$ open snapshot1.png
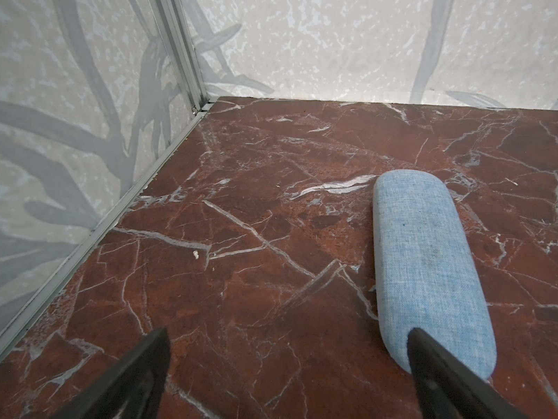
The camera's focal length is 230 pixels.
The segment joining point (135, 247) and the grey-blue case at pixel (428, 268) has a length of 24.1 cm.
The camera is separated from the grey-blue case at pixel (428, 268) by 14.4 cm.
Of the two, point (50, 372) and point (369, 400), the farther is point (50, 372).
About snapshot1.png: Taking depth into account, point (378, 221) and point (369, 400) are 10.9 cm apart.
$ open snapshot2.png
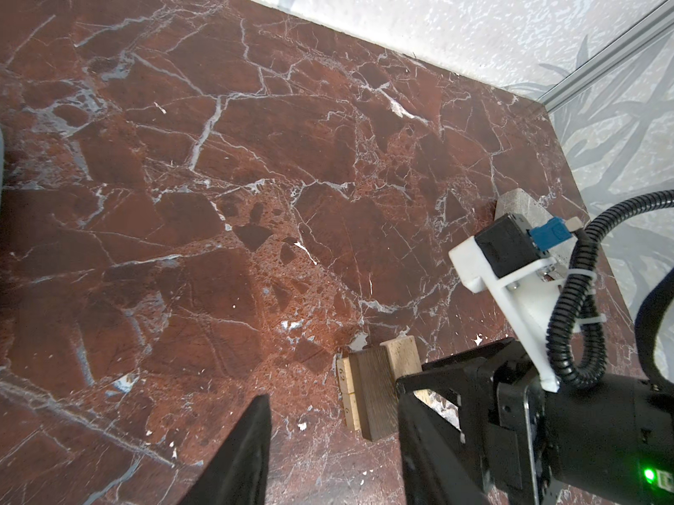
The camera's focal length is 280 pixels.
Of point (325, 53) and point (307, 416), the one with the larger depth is point (325, 53).
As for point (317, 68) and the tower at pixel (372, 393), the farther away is point (317, 68).
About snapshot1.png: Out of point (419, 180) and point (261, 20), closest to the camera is point (419, 180).
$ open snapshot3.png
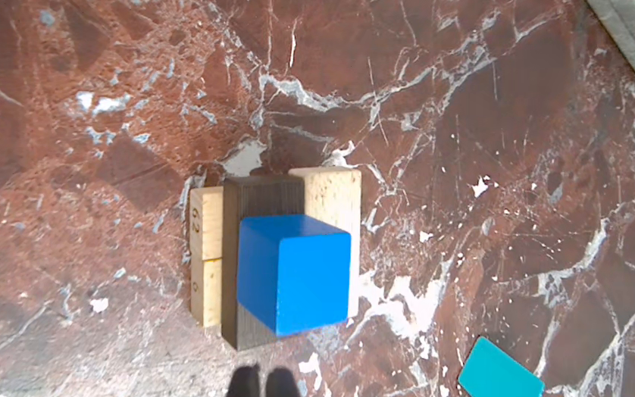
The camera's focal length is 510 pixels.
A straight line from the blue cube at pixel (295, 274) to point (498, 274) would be 20.0 cm long.
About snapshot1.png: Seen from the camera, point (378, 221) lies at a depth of 18.1 cm.
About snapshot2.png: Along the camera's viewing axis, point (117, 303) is 19.1 cm out.
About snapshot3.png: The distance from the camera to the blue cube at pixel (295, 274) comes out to 17.4 cm.
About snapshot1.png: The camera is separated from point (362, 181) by 25.4 cm.
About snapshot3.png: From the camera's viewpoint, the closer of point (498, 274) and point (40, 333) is point (40, 333).
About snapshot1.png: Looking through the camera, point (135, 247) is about 22.4 cm away.
